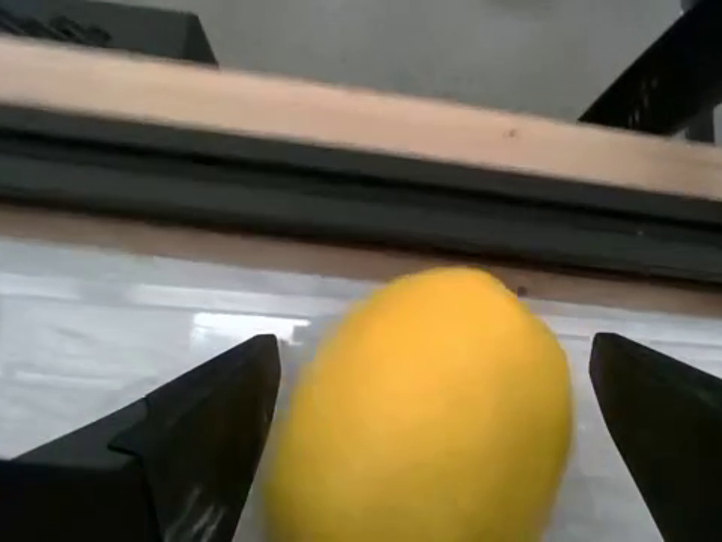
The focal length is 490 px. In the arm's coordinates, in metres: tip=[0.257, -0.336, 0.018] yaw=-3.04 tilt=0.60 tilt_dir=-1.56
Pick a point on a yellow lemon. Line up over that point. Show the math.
Yellow lemon: at (421, 407)
Going straight down, the gripper lands at: (435, 355)
Error right in the image ≈ -0.005 m
Error up in the image ≈ -0.011 m
Image right, in the arm's axes = (cos(yaw), sin(yaw)) = (cos(-3.04), sin(-3.04)) = (-0.995, -0.101)
Image up, in the arm's axes = (-sin(yaw), cos(yaw)) = (0.101, -0.995)
Move = error right * image right + error up * image up = -0.005 * (-0.995, -0.101) + (-0.011) * (0.101, -0.995) = (0.004, 0.011) m
Target = tip + move = (0.257, -0.336) + (0.004, 0.011) = (0.261, -0.325) m
Distance to move = sqrt(0.004^2 + 0.011^2) = 0.012 m
Lined up to begin with (within 0.02 m)? 0.012 < 0.02, so yes
